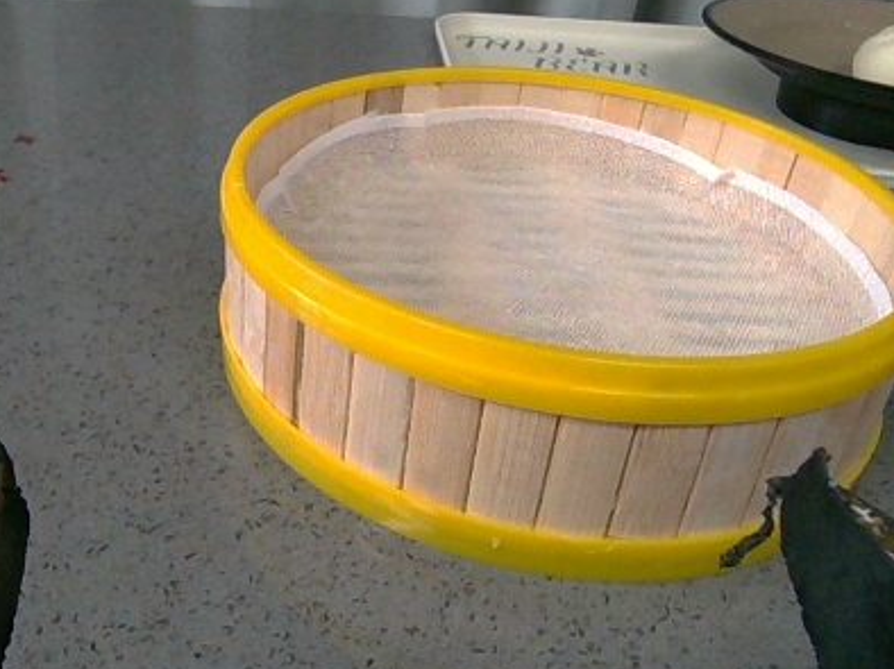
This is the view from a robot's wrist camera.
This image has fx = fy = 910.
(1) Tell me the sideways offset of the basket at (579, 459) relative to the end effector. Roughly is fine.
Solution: 5 cm to the right.
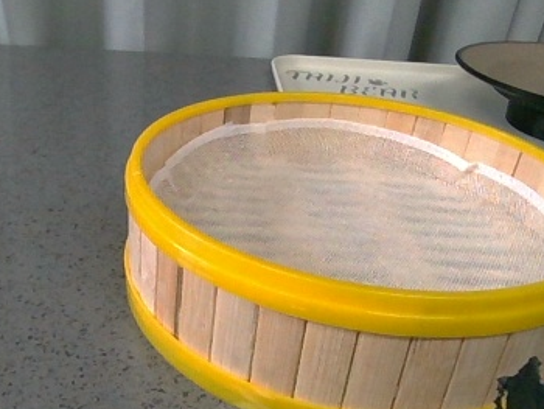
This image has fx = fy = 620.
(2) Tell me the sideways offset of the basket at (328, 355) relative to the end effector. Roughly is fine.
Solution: 4 cm to the right.
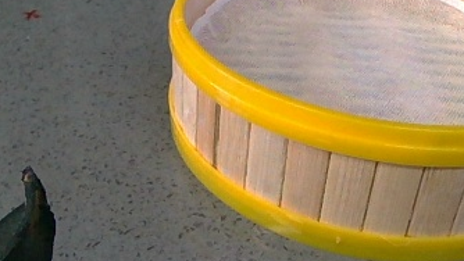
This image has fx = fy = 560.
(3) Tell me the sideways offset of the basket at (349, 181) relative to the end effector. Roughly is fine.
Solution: 4 cm to the right.
